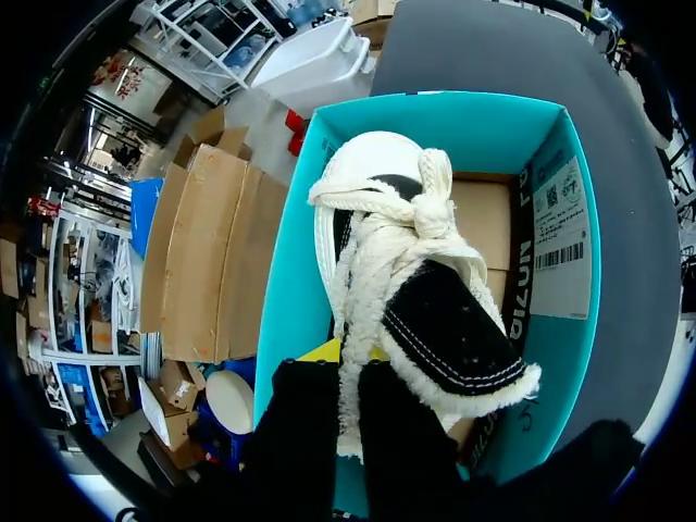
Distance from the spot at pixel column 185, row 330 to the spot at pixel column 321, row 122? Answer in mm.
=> approx. 464 millimeters
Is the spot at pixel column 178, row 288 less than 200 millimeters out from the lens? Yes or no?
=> no
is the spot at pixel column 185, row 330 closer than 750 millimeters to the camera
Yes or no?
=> yes
